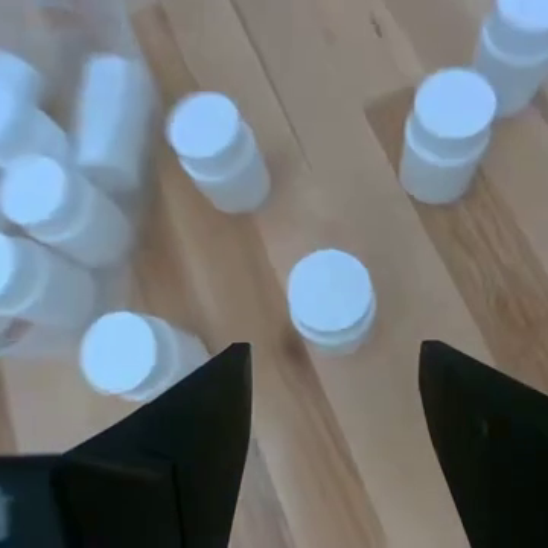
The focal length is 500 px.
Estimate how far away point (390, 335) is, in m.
0.27
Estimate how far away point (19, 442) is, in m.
0.28
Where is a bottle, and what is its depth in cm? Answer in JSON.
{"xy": [209, 131], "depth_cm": 23.2}
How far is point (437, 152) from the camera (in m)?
0.23
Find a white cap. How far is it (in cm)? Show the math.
Location: (452, 114)
Opposite edges: (440, 155), (465, 69)
Size in pixels = sqrt((465 - 440)**2 + (155 - 69)**2) = 90 px
True size ~ 4.0 cm
Distance = focal length * true size / size in pixels = 500 * 4.0 / 90 = 22.2 cm
